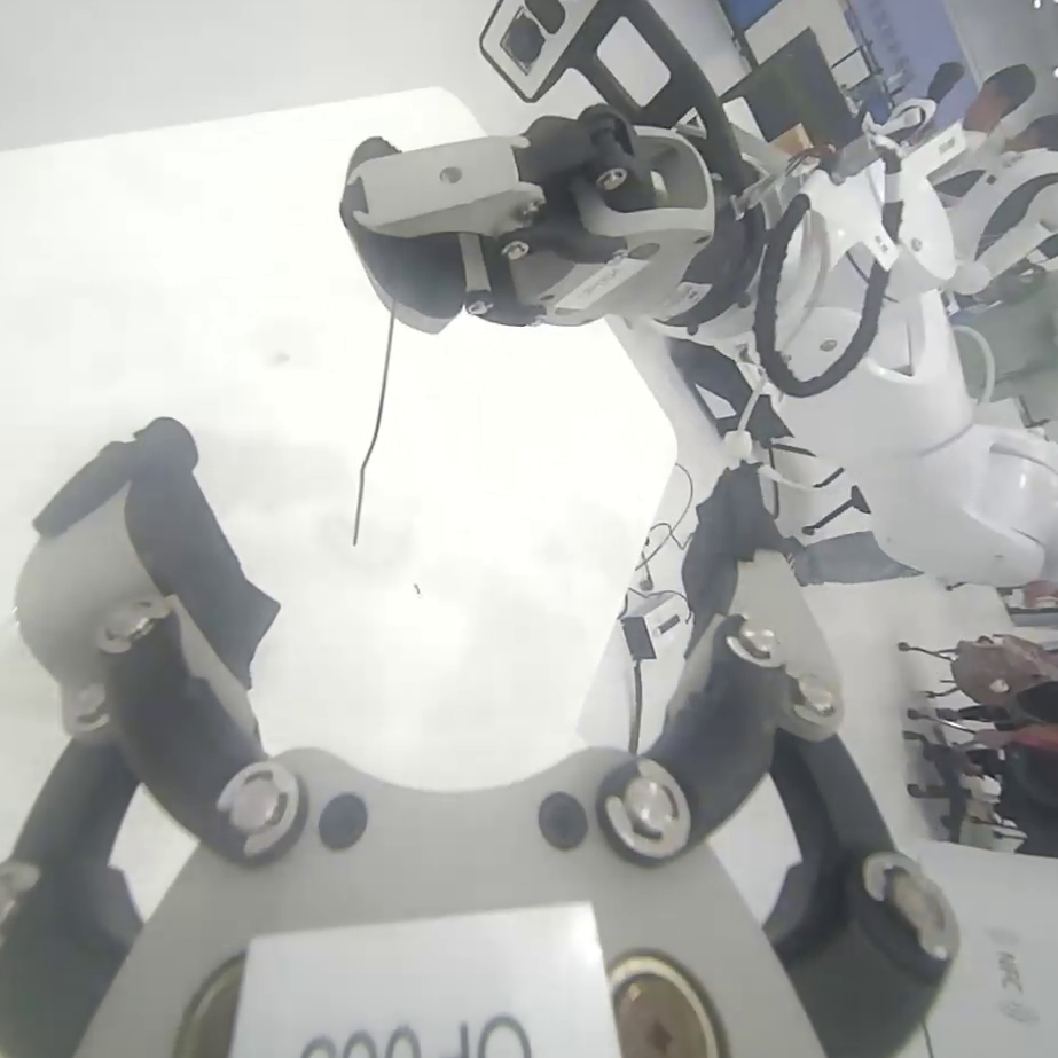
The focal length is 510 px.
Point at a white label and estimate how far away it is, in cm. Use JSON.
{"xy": [507, 988], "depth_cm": 4.5}
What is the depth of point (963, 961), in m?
0.273
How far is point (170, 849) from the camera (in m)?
0.266
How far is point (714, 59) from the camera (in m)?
4.408
